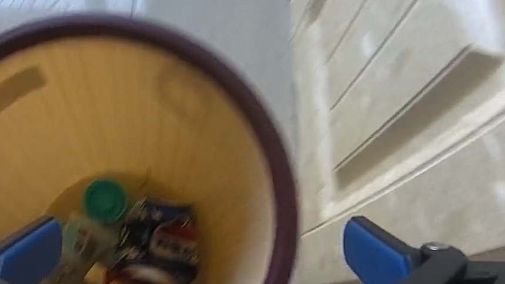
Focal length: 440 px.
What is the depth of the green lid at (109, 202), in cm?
48.7
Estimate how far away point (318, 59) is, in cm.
41.6
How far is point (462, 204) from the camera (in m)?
0.174
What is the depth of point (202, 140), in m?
0.335
